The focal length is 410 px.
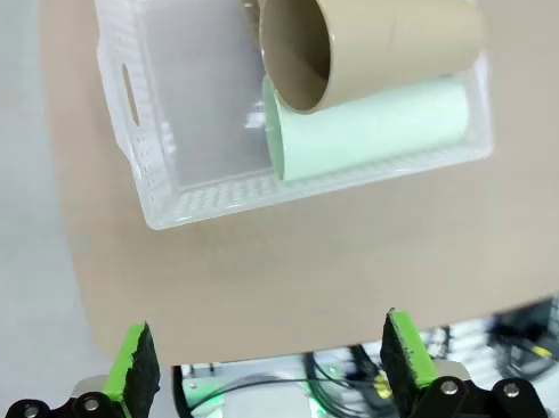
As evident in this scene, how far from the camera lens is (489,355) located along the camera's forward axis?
0.623 meters

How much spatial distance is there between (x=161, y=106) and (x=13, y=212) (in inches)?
39.37

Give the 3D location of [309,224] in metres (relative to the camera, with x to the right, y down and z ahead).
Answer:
(0.029, 0.015, 0.390)

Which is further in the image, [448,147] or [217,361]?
[217,361]

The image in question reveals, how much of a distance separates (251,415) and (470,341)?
36.9cm

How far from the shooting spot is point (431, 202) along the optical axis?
39.4 cm

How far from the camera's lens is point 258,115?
36.4 centimetres

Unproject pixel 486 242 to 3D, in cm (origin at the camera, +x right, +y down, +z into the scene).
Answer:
(22.5, 3.6, 41.0)

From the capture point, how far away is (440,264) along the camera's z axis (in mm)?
411

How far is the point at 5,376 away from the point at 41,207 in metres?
0.698

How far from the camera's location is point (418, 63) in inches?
9.93

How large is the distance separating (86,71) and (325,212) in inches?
10.43

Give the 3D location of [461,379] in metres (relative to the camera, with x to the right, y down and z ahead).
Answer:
(0.048, 0.044, 0.094)

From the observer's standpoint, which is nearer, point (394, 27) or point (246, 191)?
point (394, 27)

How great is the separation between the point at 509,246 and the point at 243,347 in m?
0.313

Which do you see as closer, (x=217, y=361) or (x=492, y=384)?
(x=217, y=361)

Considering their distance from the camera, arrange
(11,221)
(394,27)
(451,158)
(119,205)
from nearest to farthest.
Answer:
(394,27) < (451,158) < (119,205) < (11,221)

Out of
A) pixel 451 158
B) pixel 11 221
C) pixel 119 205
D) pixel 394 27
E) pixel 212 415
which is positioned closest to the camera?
pixel 394 27

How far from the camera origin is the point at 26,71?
38.92 inches

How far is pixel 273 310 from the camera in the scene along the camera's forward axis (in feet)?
1.338

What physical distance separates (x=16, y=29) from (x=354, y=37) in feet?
3.888

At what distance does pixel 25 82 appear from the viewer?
0.995 m

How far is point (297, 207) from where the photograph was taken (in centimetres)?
38.6
